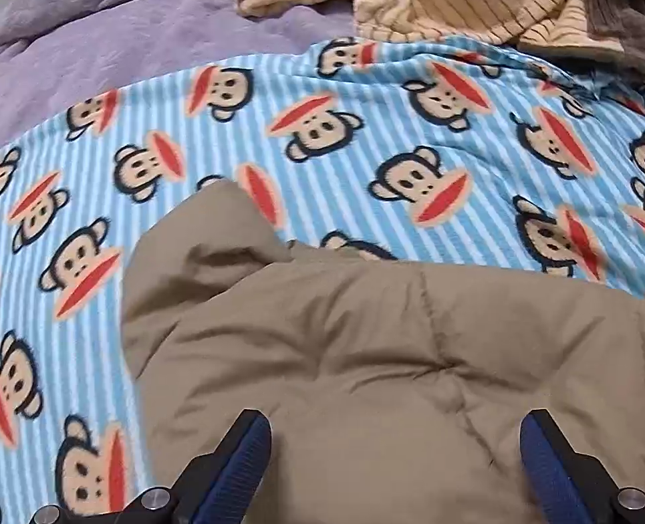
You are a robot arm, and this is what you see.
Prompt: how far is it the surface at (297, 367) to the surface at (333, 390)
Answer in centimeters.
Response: 1.4 cm

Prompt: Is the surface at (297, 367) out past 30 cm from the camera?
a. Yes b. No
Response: b.

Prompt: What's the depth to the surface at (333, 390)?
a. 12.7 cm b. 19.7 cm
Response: a.

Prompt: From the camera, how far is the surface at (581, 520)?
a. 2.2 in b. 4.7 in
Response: a.

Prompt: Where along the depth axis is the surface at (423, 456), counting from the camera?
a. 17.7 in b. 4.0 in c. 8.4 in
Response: b.

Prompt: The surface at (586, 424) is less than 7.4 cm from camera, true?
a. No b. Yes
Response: a.

